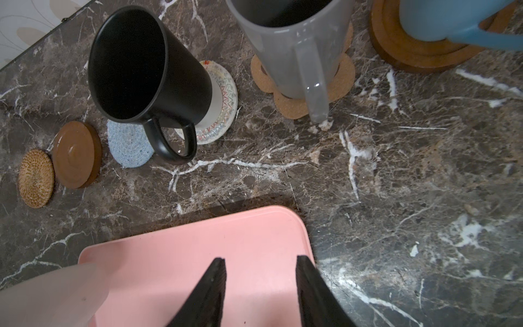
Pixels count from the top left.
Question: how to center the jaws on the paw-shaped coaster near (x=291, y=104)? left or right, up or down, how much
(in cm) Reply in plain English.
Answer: 3.8 cm to the right and 4.8 cm up, roughly.

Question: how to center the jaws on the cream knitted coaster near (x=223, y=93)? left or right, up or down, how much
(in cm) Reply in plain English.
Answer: 4.5 cm to the left and 5.5 cm up, roughly.

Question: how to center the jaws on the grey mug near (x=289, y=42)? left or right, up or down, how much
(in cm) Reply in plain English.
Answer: 1.8 cm to the right and 9.8 cm up, roughly.

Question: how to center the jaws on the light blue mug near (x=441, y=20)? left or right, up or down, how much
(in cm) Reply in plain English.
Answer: 14.3 cm to the right and 11.6 cm up, roughly.

